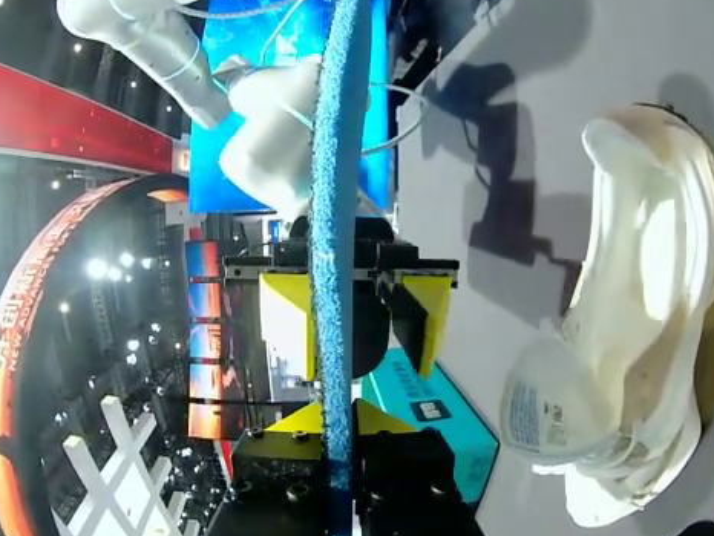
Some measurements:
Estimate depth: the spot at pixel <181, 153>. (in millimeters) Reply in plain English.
Along the camera's viewing axis, the spot at pixel <181, 153> is 5751 millimeters out.

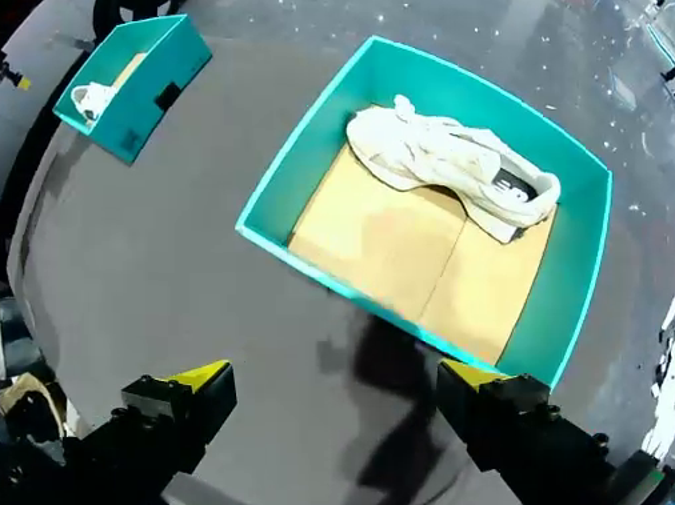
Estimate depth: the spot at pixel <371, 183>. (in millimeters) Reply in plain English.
Along the camera's viewing axis, the spot at pixel <371, 183> is 392 millimeters out.

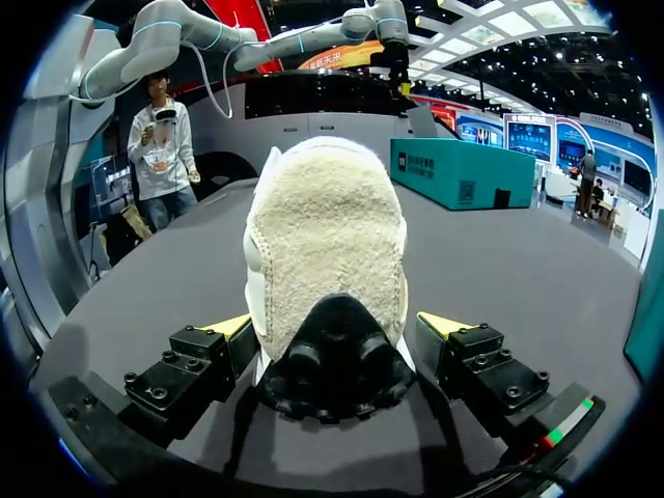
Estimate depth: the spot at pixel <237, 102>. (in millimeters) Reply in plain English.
Along the camera's viewing axis, the spot at pixel <237, 102> is 2086 millimeters out.

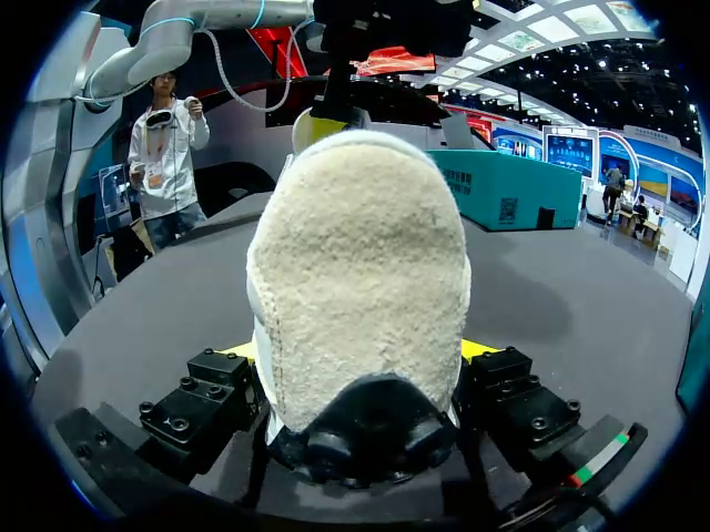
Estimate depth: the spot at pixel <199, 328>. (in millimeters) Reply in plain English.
Along the camera's viewing axis, the spot at pixel <199, 328> is 160 millimeters out.

